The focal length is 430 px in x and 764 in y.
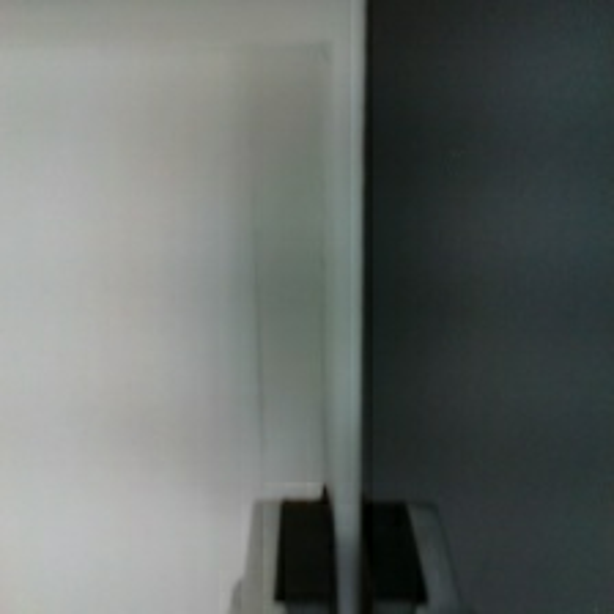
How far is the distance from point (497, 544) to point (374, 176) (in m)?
0.13

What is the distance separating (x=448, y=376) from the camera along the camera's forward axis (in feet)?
0.68

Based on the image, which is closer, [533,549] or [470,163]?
[470,163]

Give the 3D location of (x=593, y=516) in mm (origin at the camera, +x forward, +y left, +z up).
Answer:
(226, -147, -63)

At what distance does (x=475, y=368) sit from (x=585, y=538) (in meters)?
0.09

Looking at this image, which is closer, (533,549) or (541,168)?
(541,168)

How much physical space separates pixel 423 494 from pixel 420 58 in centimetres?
11.6

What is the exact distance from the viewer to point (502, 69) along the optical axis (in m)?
0.19

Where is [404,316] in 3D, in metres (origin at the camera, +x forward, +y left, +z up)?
(0.200, -0.043, -0.004)

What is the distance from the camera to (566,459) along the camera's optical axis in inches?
8.61

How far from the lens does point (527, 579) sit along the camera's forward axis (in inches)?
8.95

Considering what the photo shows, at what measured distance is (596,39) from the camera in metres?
0.19

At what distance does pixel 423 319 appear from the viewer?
0.659 ft

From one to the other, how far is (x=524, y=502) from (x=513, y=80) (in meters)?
0.12

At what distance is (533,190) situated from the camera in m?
0.20

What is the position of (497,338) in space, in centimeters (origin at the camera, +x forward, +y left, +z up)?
(20.5, -8.8, -1.0)

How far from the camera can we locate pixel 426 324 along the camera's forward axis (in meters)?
0.20

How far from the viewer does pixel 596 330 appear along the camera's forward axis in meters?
0.21

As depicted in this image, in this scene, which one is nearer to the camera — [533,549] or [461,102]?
[461,102]

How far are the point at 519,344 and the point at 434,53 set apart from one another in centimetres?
8.8

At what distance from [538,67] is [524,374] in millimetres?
80
